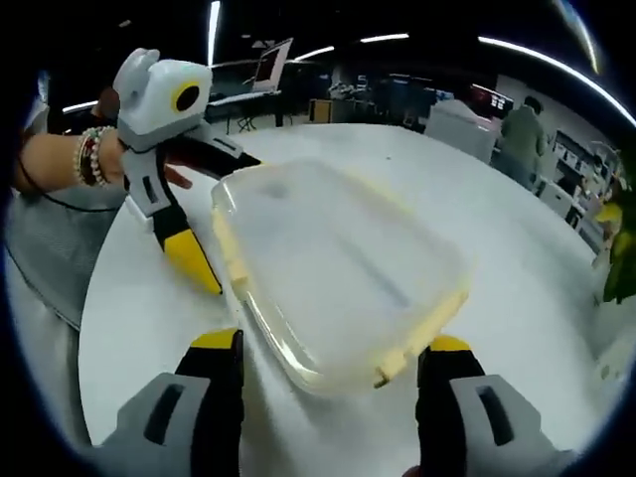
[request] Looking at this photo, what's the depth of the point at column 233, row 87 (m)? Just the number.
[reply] 3.878
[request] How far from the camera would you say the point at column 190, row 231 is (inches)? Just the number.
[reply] 4.9
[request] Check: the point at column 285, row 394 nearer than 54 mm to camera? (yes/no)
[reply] no
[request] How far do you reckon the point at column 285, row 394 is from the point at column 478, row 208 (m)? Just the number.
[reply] 0.408
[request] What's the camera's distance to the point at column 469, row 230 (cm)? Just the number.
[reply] 25.5
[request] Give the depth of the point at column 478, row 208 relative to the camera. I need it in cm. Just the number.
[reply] 31.6
